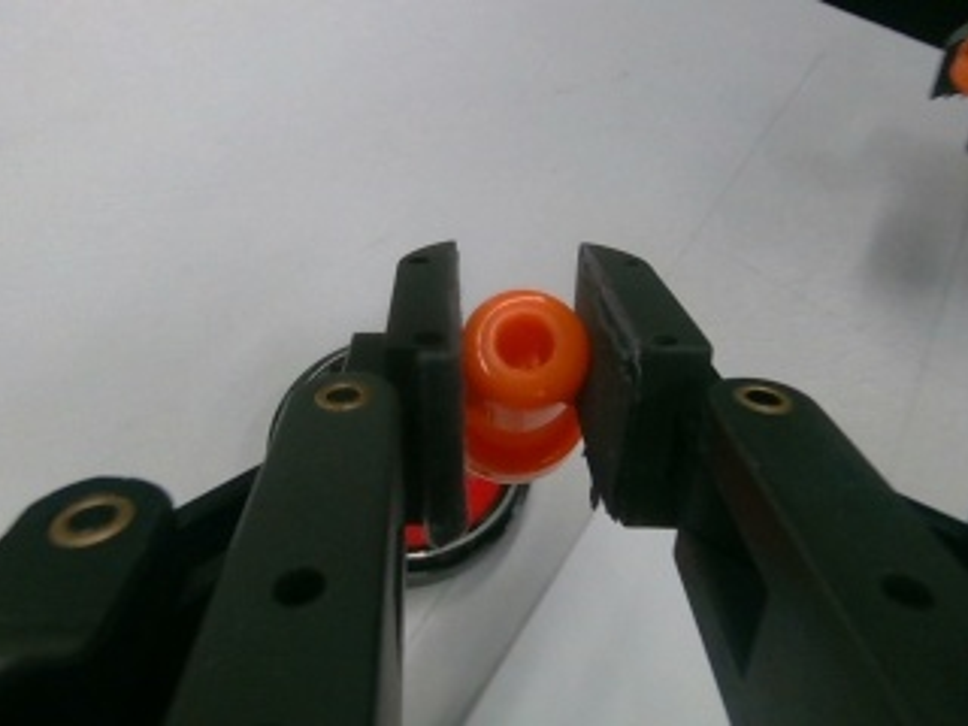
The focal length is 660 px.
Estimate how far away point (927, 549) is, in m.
0.053
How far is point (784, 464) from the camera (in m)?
0.063
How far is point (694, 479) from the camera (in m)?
0.079
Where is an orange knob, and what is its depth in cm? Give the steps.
Location: (521, 334)
Edge pixels: (526, 291), (526, 479)
Span in the image = 479 − 291 = 188 px
True span ≈ 2.9 cm
Depth = focal length × true span / span in the image = 660 × 2.9 / 188 = 10.2 cm
